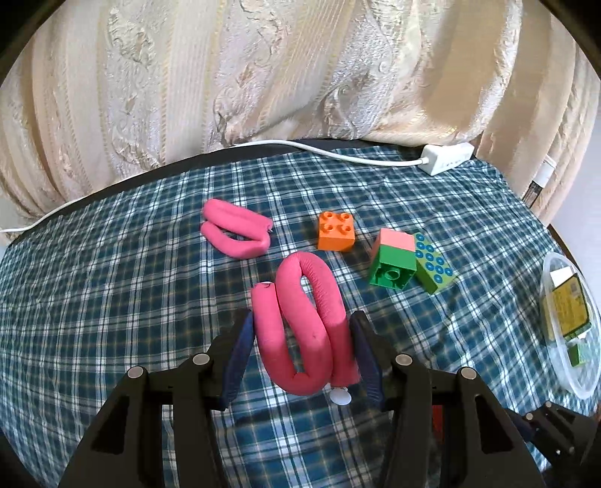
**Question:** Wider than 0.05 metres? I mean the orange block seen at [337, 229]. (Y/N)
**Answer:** N

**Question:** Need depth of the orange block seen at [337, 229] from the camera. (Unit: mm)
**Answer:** 200 millimetres

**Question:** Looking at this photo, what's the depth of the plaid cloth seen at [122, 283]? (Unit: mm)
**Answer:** 174 millimetres

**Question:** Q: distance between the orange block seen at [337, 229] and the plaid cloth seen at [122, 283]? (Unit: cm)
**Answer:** 21.3 centimetres

